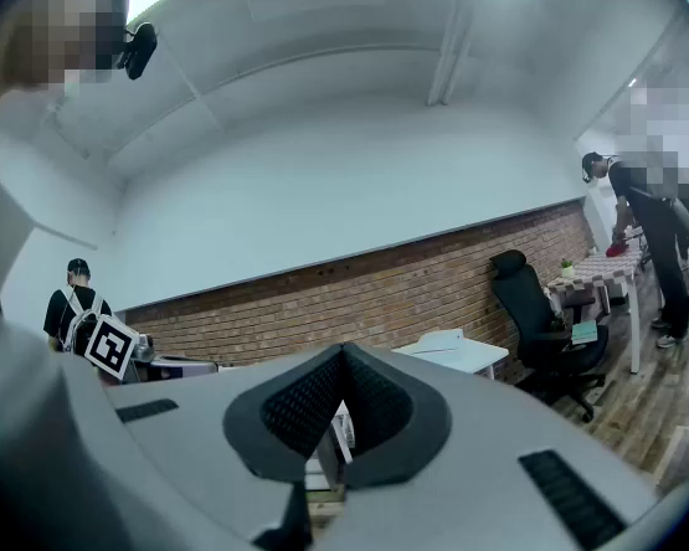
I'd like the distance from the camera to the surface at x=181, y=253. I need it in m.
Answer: 1.24 m
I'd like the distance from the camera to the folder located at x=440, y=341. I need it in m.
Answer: 0.86 m
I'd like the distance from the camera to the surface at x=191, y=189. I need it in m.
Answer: 1.31 m
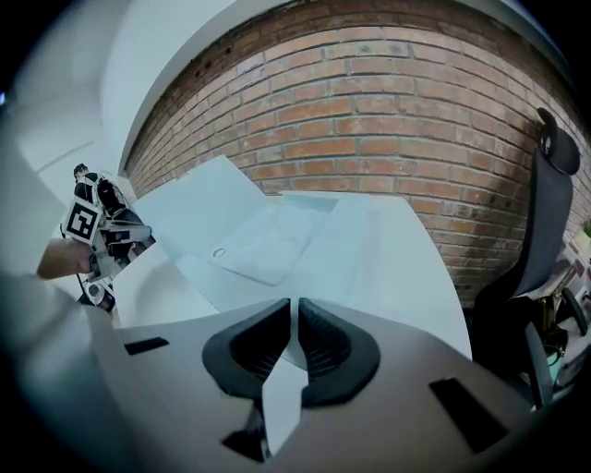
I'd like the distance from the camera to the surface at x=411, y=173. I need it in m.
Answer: 0.33 m
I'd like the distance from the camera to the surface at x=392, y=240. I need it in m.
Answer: 0.23 m
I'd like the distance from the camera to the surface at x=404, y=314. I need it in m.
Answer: 0.13 m
